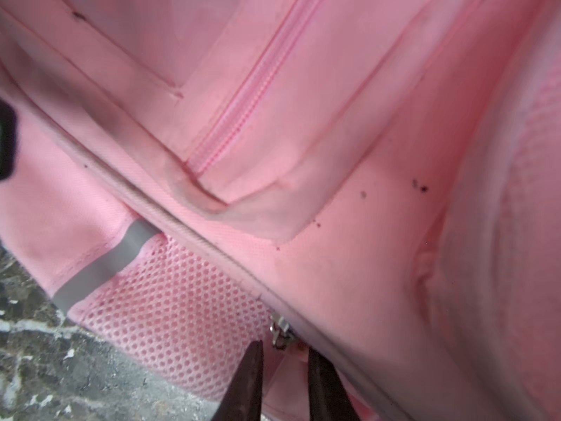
Depth of the point at (305,383) from the viewer? (in centimeters) Round it.
Answer: About 9 cm.
What depth does the camera see the point at (53,81) at? (in centimeters) Round it.
Answer: About 9 cm.
distance from camera to the point at (108,192)? (in centimeters) Round it.
Answer: About 11 cm.
When you look at this picture and think about how far things are from the camera, which would you say is nearer, the point at (88,340) or the point at (37,201)?
Answer: The point at (37,201).
Can you tell how far the point at (352,23) is from the camera? (in centimeters) Round it.
Answer: About 7 cm.
how far apart the point at (37,201) and the point at (53,81)
(in centimeters) Round it.
Answer: About 5 cm.
Less than 10 cm between the lens and the point at (238,31)?
Answer: Yes.
how far is it the point at (238,31) to the point at (88,340)
(in centimeters) Round it.
Answer: About 16 cm.
